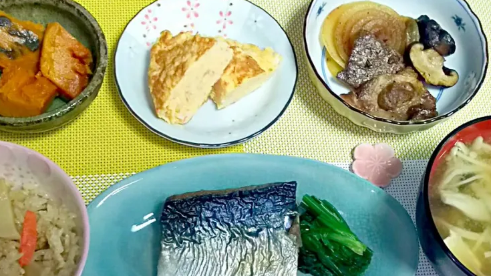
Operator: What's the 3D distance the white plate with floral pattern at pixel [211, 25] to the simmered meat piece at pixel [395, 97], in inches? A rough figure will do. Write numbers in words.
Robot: six inches
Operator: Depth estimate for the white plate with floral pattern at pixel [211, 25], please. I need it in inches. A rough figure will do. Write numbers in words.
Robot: nineteen inches
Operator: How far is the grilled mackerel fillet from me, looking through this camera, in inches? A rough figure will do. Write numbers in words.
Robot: sixteen inches
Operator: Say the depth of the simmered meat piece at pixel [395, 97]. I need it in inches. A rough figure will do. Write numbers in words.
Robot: eighteen inches
